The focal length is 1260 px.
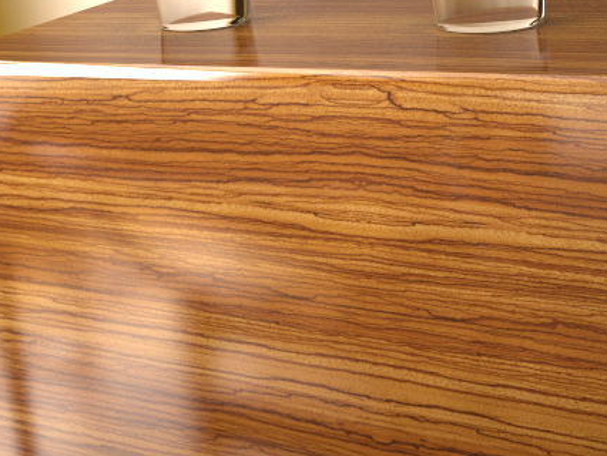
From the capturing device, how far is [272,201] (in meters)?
0.97

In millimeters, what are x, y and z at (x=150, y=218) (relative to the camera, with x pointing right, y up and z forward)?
(-126, 7, 1035)

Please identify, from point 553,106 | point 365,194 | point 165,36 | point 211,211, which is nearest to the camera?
point 553,106

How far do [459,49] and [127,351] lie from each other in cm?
39

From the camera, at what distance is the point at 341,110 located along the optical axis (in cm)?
92

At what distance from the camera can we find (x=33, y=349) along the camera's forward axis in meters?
1.15

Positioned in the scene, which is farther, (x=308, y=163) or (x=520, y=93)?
(x=308, y=163)

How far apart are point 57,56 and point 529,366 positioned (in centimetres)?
45

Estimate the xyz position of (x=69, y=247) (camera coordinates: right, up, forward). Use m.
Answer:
(-0.20, -0.02, 1.09)

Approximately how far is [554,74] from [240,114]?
244 millimetres

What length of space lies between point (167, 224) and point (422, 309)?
0.72ft

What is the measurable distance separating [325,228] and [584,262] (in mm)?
191

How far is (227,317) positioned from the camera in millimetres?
1032

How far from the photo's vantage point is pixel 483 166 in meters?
0.88

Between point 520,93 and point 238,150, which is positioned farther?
point 238,150

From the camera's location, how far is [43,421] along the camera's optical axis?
46.2 inches

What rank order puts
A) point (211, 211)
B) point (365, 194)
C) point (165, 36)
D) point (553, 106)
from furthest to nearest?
point (165, 36) > point (211, 211) > point (365, 194) > point (553, 106)

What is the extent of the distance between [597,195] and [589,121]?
5 centimetres

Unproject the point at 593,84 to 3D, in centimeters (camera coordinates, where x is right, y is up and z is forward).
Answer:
(18, 9, 83)

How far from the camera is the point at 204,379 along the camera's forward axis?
1.06 m

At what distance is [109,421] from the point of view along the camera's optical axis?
44.6 inches

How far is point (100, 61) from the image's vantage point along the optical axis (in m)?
1.01
